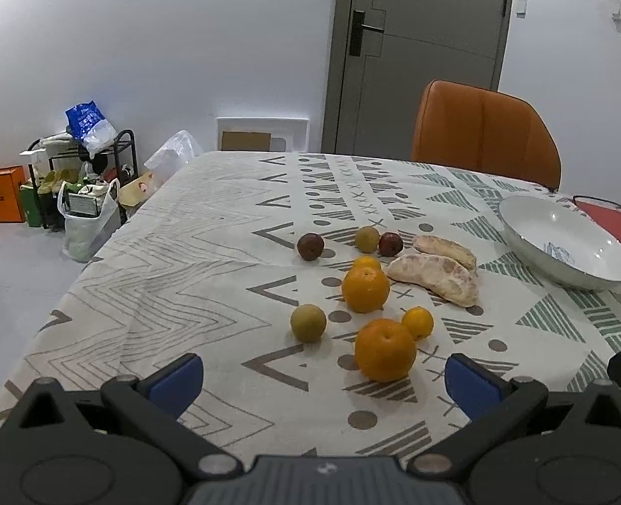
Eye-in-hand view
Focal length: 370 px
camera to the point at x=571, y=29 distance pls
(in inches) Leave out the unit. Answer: 38.8
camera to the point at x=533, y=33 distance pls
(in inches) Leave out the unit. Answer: 49.3
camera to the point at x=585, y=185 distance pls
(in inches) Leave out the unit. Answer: 41.6
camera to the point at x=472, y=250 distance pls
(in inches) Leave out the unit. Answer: 15.3
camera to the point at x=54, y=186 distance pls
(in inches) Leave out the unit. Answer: 64.5
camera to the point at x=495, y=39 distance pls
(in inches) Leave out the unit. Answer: 59.2
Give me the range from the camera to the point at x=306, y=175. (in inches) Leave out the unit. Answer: 21.6
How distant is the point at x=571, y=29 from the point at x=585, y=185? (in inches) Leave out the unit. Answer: 25.9
